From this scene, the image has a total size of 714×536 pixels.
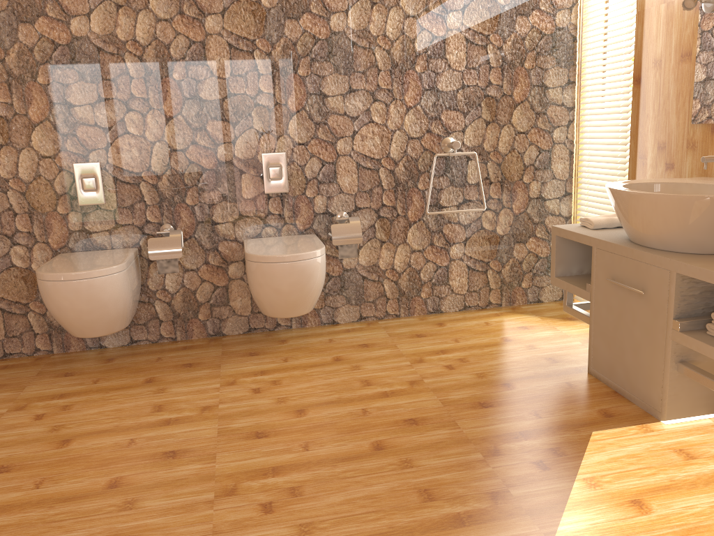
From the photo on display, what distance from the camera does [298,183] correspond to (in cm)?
314

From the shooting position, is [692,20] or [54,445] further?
[692,20]

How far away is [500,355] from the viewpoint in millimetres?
2801

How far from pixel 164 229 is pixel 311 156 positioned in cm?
81

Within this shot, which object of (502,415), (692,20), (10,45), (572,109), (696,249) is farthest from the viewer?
(572,109)

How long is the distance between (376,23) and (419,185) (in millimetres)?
832

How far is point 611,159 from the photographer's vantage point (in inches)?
123

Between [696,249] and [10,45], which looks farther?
[10,45]

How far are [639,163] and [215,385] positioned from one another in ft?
7.15

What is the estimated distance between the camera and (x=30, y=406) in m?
2.50

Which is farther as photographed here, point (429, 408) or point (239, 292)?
point (239, 292)

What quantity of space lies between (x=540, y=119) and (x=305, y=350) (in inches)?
68.9

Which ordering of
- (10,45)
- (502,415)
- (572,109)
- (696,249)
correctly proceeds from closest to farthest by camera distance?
(696,249), (502,415), (10,45), (572,109)

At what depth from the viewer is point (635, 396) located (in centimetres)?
226

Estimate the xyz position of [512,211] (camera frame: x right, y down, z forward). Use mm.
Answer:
(855, -312, 3394)

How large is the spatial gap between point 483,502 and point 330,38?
7.39 feet

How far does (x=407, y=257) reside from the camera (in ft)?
10.9

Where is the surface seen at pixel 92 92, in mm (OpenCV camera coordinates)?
(-1228, -814, 2869)

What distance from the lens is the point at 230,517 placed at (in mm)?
1708

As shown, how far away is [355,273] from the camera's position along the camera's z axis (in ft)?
10.8

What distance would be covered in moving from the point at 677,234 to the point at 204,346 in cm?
217

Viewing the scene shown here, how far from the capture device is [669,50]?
8.65 feet

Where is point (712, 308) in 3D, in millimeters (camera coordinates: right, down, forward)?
(1176, 132, 2043)
